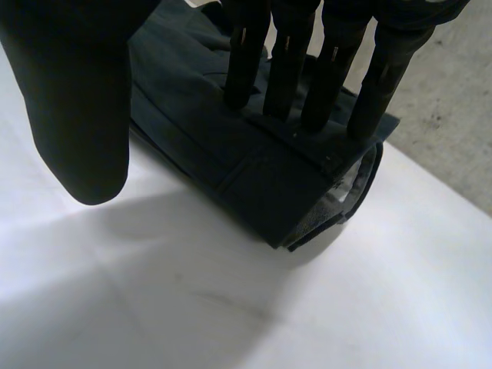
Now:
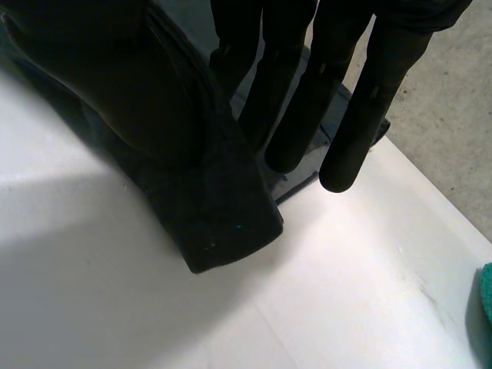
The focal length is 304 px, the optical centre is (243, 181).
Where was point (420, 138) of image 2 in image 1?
[467, 167]
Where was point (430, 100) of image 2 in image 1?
[472, 124]
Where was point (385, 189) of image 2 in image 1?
[453, 247]
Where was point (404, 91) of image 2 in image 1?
[438, 117]
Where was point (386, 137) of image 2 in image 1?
[426, 171]
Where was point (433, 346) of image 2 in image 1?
out of view
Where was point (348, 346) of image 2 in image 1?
out of view
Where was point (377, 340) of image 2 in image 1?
out of view
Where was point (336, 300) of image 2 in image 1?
out of view
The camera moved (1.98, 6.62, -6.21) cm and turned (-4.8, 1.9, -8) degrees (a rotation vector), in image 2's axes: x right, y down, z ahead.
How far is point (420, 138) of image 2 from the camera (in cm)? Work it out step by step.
Match in image 1: (467, 167)
Lens distortion: small
With the camera's turn undone = (467, 167) rotated by (4.8, -1.9, 8) degrees = (454, 172)
Parallax in x = 454 - 420 = 34 px
Pixels from centre = 454 - 243 = 211 px
Depth = (focal length * move right - pixels from centre * move ahead) / parallax = (304 * 1.98 - 211 * (-6.21)) / 34 = (601.92 - (-1310.31)) / 34 = 1912.23 / 34 = 56.2 cm
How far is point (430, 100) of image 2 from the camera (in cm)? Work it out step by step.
Match in image 1: (472, 124)
Lens distortion: small
With the camera's turn undone = (472, 124) rotated by (4.8, -1.9, 8) degrees = (467, 131)
Parallax in x = 467 - 430 = 37 px
Pixels from centre = 467 - 243 = 224 px
Depth = (focal length * move right - pixels from centre * move ahead) / parallax = (304 * 1.98 - 224 * (-6.21)) / 37 = (601.92 - (-1391.04)) / 37 = 1992.96 / 37 = 53.9 cm
